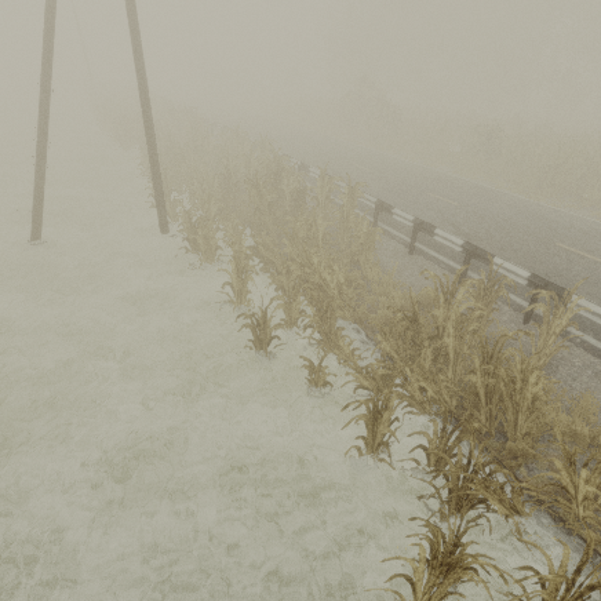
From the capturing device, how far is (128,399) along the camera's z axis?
7853mm

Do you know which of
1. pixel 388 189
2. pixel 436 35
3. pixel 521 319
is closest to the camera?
pixel 521 319

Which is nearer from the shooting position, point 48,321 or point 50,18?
point 48,321

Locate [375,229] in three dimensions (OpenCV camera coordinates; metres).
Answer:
(1.76, -1.62, 10.83)

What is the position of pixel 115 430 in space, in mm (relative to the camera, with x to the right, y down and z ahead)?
(-3143, 2215, 7116)

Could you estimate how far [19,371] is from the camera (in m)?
8.42

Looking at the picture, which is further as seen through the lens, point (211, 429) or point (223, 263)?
point (223, 263)

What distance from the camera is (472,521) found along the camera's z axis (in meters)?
5.29

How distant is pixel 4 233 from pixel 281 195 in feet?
31.2

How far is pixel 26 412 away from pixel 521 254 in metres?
12.2

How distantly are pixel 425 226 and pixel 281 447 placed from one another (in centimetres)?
771

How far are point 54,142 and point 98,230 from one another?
779 inches

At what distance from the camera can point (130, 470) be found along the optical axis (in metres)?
6.38

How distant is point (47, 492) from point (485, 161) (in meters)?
24.8

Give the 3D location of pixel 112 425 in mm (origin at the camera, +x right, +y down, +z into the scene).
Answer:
(-3237, 2153, 7228)

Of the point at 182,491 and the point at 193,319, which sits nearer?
the point at 182,491

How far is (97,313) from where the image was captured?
10.5 m

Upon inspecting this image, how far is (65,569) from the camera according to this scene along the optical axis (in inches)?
195

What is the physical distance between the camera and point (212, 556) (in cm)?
525

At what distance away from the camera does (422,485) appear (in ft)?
20.5

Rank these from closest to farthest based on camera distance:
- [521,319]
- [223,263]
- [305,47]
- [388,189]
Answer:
1. [521,319]
2. [223,263]
3. [388,189]
4. [305,47]
